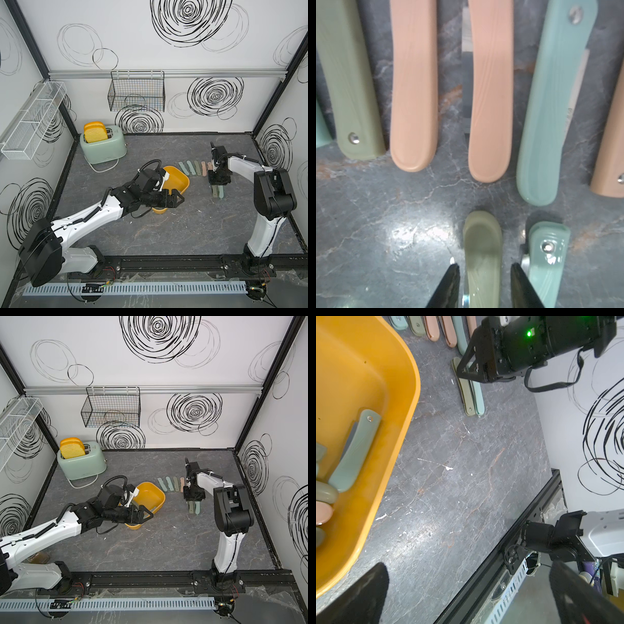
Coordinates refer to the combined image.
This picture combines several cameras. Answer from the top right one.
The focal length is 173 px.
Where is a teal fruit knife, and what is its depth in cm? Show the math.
Position in the image: (547, 256)
Edge pixels: (522, 259), (563, 267)
Size in the image = sqrt((563 - 522)**2 + (267 - 259)**2) = 42 px
Actual size ~ 2.4 cm
Distance from the camera = focal length * actual size / size in the image = 173 * 2.4 / 42 = 9.9 cm
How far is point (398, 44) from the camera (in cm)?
8.1
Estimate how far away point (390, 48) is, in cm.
9.0
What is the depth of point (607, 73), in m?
0.089
